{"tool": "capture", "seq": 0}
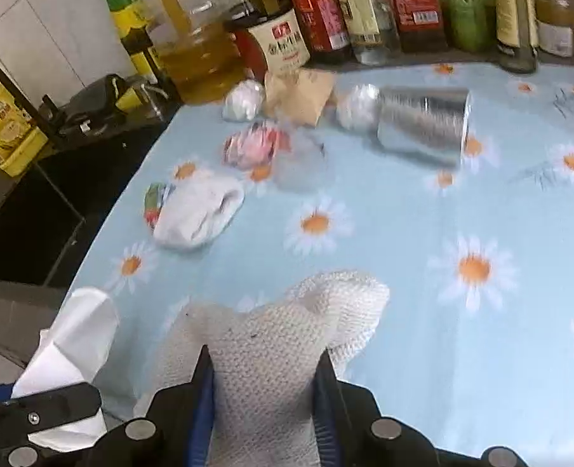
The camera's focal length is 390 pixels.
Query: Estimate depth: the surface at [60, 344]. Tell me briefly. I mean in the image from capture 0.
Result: Approximately 16.5 centimeters.
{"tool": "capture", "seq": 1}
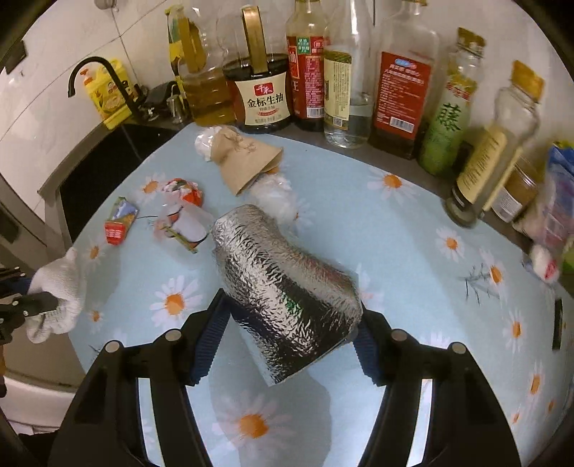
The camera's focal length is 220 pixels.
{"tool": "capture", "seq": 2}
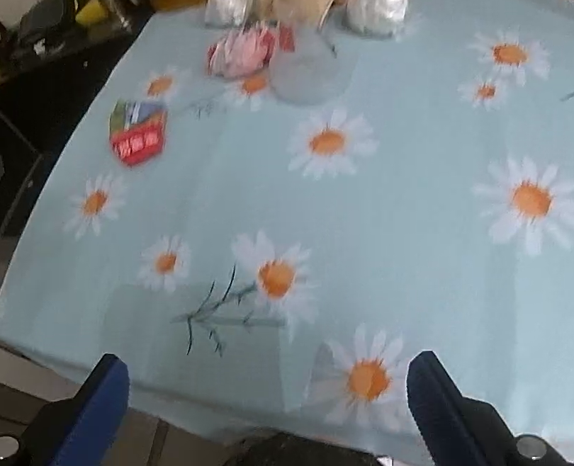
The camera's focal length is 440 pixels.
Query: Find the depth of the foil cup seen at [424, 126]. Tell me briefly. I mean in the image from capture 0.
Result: Depth: 30.0 centimeters.
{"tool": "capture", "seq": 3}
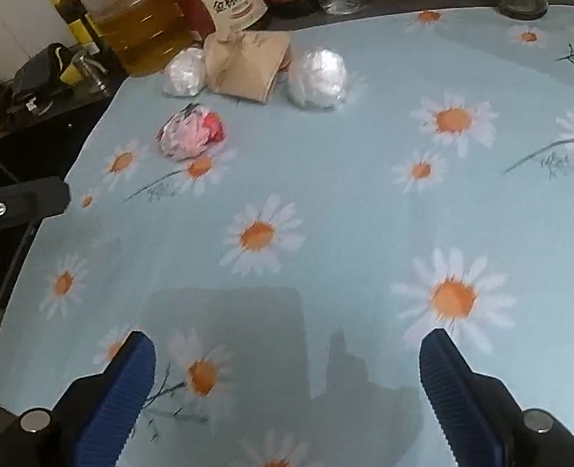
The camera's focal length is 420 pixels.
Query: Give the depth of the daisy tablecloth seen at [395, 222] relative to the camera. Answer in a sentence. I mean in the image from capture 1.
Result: I'd say 20.8 centimeters.
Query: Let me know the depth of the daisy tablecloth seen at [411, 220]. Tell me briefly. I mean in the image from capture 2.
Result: Close to 22.9 centimeters.
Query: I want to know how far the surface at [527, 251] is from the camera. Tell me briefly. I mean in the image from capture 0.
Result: Close to 24.0 centimeters.
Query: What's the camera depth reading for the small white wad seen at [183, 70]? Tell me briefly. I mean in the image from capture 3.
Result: 38.0 centimeters or so.
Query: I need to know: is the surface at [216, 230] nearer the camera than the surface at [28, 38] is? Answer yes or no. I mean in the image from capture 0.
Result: yes
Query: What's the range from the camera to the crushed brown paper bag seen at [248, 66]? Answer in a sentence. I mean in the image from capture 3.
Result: I'd estimate 33.8 centimeters.
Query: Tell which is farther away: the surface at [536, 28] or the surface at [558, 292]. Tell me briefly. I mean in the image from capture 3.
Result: the surface at [536, 28]
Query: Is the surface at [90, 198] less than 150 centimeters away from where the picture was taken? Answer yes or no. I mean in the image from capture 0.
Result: yes
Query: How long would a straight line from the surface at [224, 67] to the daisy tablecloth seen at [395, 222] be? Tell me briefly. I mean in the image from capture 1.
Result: Close to 31.4 centimeters.
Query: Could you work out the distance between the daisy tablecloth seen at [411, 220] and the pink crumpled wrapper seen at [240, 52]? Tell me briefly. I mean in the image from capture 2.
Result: Straight line: 19.0 centimeters.
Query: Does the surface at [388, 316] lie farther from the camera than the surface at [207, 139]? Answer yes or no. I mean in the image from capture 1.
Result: no
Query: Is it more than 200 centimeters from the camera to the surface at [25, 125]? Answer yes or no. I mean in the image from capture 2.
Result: no
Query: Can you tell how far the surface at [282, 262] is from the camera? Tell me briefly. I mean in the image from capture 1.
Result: Roughly 9.3 centimeters.
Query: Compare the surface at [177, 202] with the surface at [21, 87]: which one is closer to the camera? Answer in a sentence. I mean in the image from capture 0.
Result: That's the surface at [177, 202].
